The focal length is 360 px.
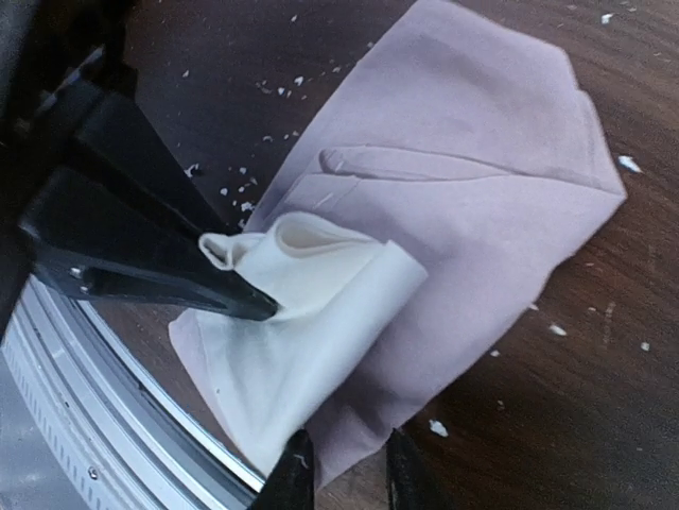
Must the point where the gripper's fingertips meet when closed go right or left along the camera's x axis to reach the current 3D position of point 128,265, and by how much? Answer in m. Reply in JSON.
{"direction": "left", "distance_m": 0.053}

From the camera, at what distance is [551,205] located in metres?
0.104

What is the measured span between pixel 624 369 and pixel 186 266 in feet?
0.465

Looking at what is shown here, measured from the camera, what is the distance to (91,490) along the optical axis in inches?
6.99

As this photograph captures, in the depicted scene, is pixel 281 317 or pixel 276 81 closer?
pixel 281 317

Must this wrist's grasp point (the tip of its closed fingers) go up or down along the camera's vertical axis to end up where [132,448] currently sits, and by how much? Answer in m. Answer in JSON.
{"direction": "down", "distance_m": 0.062}

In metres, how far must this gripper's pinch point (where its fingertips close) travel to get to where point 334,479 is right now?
0.049

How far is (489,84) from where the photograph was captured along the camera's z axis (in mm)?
119

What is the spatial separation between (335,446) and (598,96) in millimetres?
164

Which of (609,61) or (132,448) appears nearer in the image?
(609,61)

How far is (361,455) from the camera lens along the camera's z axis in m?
0.120

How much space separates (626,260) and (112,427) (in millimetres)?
273

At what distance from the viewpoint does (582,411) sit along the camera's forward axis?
9.6 cm

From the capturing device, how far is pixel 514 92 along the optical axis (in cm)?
11.5

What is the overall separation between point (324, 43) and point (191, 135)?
8.2 cm

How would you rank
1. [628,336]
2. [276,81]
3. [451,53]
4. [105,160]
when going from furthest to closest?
[276,81], [451,53], [628,336], [105,160]

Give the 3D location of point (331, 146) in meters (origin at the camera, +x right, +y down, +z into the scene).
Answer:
(-0.005, -0.042, 0.138)

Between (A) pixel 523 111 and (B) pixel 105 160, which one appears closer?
(B) pixel 105 160

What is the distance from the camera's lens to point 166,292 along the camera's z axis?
0.362 feet

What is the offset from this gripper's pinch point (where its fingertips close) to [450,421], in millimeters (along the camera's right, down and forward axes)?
(35, 4, 21)

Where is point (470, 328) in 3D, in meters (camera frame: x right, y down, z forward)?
(0.042, 0.025, 0.112)

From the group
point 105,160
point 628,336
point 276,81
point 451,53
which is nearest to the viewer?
point 105,160

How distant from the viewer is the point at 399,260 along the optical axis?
0.092 m

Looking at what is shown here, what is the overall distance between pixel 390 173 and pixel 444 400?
8.2 cm

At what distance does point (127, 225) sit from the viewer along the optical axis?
0.249 ft

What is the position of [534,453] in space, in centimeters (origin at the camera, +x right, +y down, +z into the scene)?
(6.6, 7.0, 10.0)

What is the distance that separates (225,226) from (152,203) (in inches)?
0.90
